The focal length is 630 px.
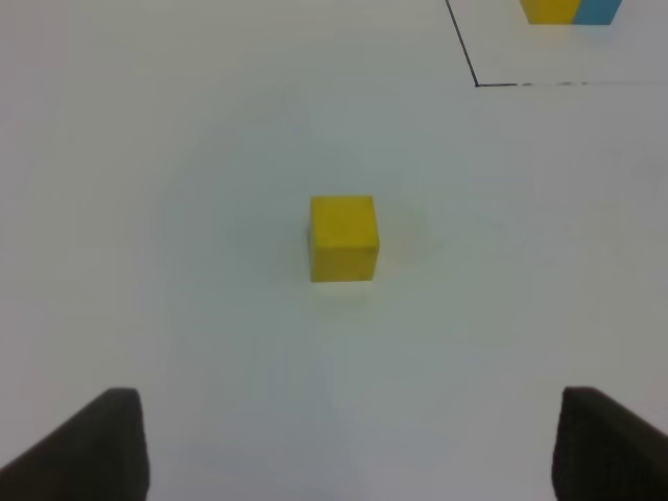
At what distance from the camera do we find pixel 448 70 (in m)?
0.528

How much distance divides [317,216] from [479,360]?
130 mm

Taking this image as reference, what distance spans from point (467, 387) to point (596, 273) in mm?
125

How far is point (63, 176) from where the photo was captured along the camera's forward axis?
17.46 inches

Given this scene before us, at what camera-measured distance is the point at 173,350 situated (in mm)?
374

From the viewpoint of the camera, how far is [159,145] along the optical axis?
18.32 inches

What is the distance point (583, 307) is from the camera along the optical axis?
0.406 meters

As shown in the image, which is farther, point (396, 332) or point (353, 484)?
point (396, 332)

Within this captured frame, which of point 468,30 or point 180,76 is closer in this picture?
point 180,76

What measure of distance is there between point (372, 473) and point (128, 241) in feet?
0.695

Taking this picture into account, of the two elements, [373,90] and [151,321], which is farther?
[373,90]

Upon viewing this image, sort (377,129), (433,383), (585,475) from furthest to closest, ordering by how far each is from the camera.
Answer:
(377,129), (433,383), (585,475)

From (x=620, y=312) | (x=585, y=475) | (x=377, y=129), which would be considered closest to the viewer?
(x=585, y=475)

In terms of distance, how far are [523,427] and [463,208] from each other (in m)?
0.156

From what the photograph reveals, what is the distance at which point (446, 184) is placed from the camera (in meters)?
0.459

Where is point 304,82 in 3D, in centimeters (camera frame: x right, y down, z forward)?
(-2.3, -13.2, 51.1)

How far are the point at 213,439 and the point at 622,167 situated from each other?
1.145 ft

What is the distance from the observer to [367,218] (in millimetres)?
380

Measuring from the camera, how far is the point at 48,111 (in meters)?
0.478

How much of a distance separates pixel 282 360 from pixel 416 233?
0.426ft

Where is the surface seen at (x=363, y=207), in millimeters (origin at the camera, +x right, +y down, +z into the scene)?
(19, -24, 385)

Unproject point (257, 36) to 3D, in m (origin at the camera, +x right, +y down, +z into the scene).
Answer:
(-0.064, -0.179, 0.540)

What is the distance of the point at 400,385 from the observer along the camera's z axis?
0.369 metres
